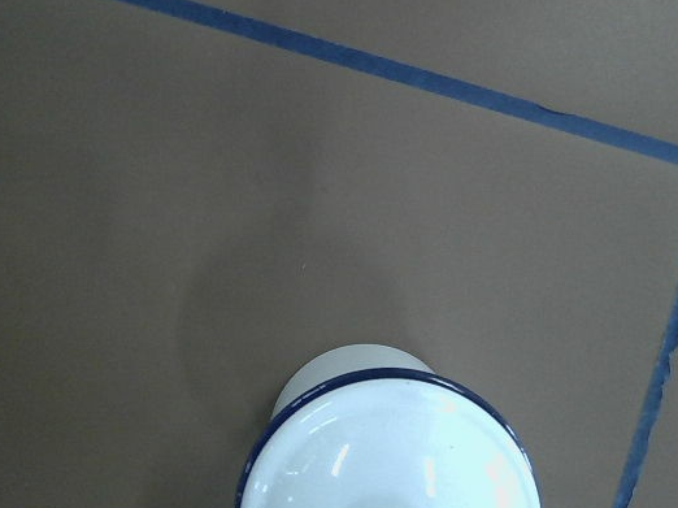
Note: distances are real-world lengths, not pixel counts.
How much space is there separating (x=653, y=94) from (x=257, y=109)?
0.204 m

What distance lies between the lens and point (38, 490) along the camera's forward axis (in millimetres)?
302

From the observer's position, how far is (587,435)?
1.039 feet

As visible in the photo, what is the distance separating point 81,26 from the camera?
0.304m

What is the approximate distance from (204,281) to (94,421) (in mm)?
91

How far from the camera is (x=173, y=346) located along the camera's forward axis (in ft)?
1.000

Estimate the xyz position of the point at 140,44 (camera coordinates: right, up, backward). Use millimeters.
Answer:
(-99, 105, -305)

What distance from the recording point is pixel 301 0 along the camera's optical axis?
1.010 feet

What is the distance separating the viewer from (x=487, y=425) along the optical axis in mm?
196

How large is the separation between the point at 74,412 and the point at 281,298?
119 mm

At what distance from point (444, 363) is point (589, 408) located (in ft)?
0.265

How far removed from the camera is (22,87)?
0.303m

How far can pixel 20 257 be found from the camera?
0.303 m

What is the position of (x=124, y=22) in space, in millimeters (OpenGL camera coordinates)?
(-108, 116, -305)

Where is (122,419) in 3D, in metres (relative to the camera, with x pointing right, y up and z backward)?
(-0.110, -0.084, -0.304)

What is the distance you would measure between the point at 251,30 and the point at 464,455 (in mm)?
227

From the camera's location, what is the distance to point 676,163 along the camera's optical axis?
12.43 inches

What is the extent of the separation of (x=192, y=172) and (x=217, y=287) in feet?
0.196
